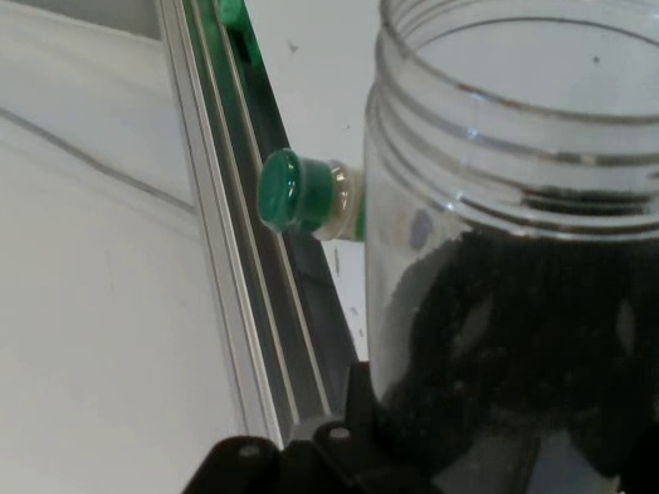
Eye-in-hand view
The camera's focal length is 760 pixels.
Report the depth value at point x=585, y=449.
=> approximately 0.134 meters
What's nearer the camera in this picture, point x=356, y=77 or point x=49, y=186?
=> point x=356, y=77
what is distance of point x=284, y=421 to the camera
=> approximately 0.549 meters
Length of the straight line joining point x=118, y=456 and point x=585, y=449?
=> approximately 0.489 meters
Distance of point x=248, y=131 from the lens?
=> approximately 0.767 meters
